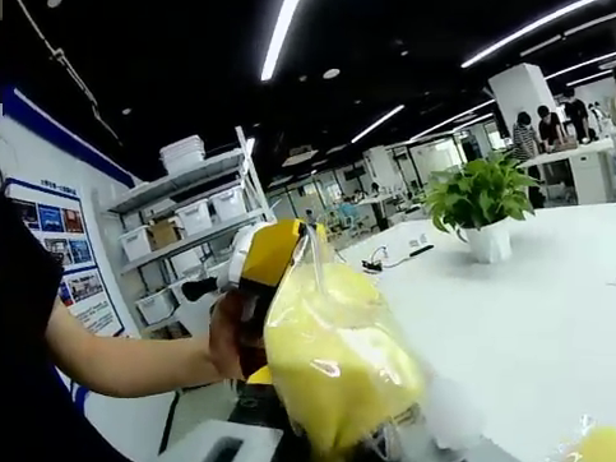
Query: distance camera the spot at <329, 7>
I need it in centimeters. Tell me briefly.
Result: Approximately 184 centimeters.
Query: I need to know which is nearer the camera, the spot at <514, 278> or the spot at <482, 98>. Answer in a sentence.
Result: I'd say the spot at <514, 278>.
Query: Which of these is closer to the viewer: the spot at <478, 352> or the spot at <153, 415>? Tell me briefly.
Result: Closer: the spot at <478, 352>
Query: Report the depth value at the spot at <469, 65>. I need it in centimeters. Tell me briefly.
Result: Roughly 325 centimeters from the viewpoint.
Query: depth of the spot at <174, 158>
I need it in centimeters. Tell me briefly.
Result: 221 centimeters.
